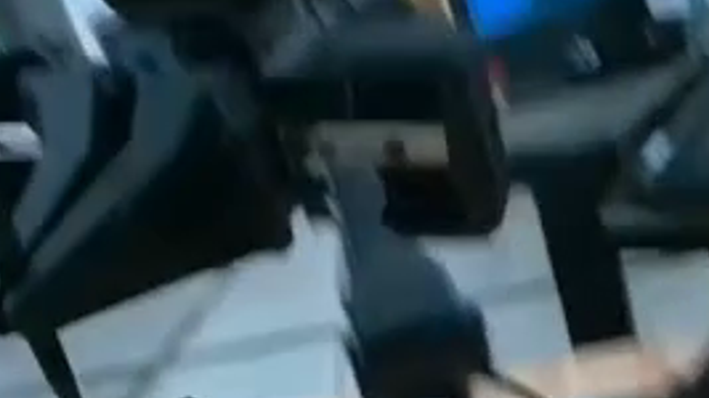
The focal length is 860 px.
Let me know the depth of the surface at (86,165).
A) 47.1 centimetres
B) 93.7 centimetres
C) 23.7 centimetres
C) 23.7 centimetres
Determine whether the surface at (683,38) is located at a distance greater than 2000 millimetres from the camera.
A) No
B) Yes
A) No
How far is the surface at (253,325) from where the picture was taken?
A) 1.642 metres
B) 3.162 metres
B) 3.162 metres
